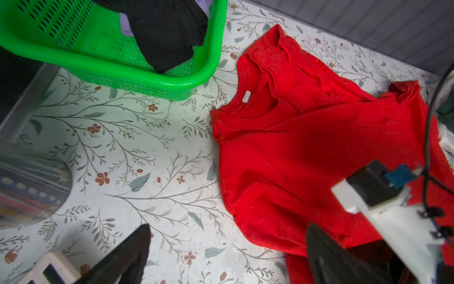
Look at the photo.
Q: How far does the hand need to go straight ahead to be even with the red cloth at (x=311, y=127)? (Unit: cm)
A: approximately 25 centimeters
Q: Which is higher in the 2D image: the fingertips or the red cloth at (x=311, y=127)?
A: the red cloth at (x=311, y=127)
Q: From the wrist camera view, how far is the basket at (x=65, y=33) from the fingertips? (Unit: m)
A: approximately 0.36 meters
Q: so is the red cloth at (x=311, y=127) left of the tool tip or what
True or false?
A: false
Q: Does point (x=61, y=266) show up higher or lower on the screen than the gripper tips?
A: lower
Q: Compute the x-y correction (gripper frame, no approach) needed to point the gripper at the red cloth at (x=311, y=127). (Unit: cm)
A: right by 18 centimeters, then down by 4 centimeters
